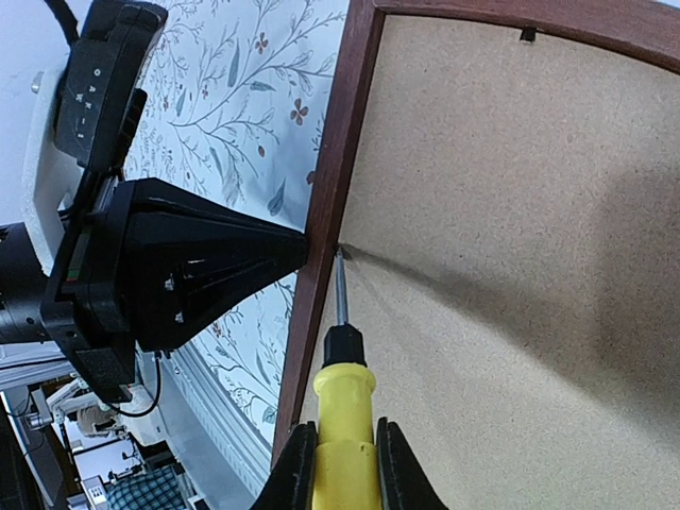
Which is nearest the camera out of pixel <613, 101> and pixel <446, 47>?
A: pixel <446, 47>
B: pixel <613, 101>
B: pixel <613, 101>
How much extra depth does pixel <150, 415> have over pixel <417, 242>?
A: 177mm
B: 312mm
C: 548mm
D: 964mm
C: 548mm
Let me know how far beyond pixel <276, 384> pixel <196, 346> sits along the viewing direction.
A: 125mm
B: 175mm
A: 125mm
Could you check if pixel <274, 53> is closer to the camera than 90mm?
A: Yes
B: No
B: No
